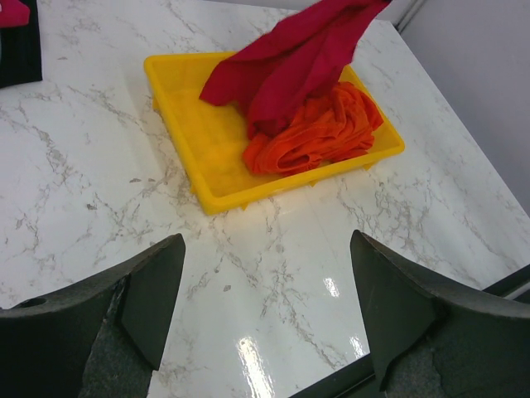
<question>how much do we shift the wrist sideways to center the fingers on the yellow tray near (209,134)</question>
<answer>90 mm left.</answer>
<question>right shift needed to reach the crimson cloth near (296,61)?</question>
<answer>Yep.</answer>
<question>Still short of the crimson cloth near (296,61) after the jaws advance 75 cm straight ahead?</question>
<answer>Nope.</answer>
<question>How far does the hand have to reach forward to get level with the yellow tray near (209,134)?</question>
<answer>Approx. 314 mm.</answer>
